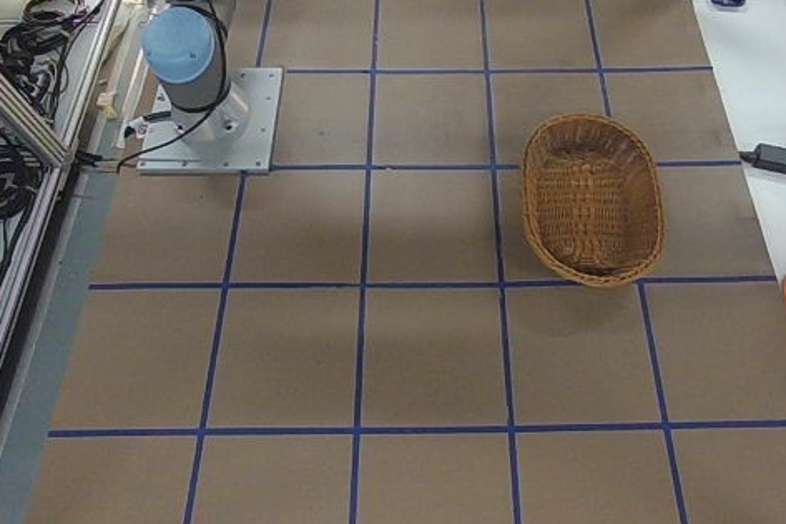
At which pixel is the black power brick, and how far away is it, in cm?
(763, 155), 126.5 cm
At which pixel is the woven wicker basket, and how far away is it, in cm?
(592, 183), 114.1 cm
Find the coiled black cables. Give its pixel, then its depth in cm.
(0, 185), 199.0 cm
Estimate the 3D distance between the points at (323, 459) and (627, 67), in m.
0.969
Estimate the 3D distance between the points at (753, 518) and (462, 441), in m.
0.431
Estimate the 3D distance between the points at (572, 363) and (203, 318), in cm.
62.2
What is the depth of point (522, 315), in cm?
103.5
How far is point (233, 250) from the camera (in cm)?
109.7
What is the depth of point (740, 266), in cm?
107.4
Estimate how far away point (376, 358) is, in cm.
100.1
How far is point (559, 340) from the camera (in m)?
1.013
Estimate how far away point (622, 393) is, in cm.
97.3
